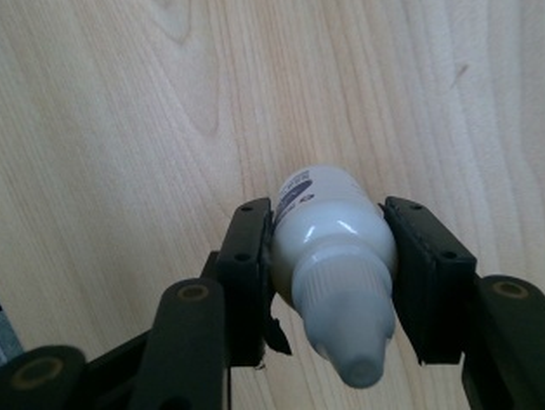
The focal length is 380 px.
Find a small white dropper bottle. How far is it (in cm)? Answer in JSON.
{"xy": [328, 254], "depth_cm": 7.3}
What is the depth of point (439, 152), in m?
0.155
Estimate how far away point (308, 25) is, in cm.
14.2
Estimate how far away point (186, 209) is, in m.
0.161
